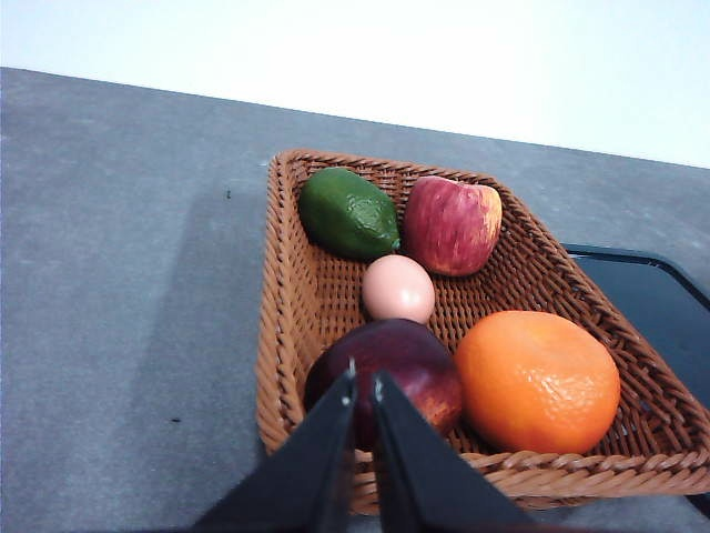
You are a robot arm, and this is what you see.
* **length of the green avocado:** 8.3 centimeters.
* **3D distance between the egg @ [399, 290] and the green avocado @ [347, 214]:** 8.4 centimeters.
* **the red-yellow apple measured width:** 6.8 centimeters.
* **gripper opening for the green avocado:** 5.9 centimeters.
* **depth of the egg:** 29.1 centimeters.
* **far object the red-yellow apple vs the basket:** The red-yellow apple.
